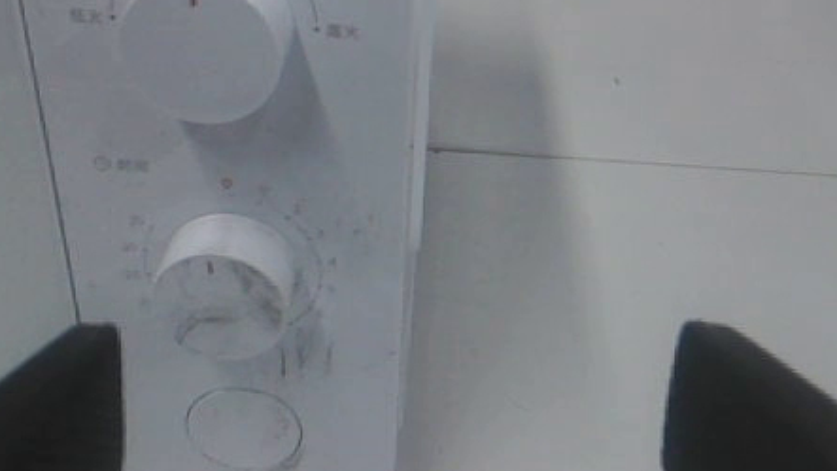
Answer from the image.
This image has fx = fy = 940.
In the gripper's camera frame: up or down to point at the round white dial at (206, 21)?
a: down
b: up
Answer: b
